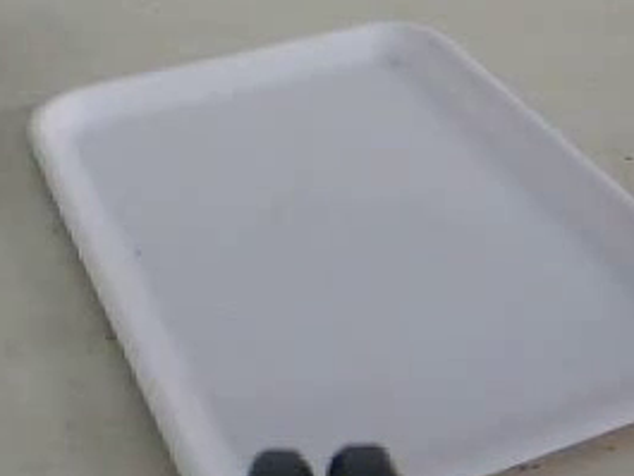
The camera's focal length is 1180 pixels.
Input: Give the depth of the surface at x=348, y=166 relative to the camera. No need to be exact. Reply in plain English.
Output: That's 49 cm.
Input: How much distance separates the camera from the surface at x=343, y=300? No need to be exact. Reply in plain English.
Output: That's 42 cm.
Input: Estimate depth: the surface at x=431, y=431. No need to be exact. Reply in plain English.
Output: 37 cm, roughly.
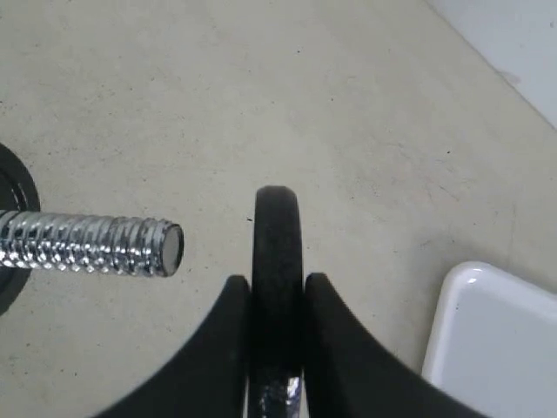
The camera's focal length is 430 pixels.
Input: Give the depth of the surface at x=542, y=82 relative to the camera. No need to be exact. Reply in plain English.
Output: That's 39 cm.
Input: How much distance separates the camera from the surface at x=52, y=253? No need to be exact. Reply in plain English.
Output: That's 14 cm.
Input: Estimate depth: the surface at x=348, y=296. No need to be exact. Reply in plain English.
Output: 32 cm, roughly.
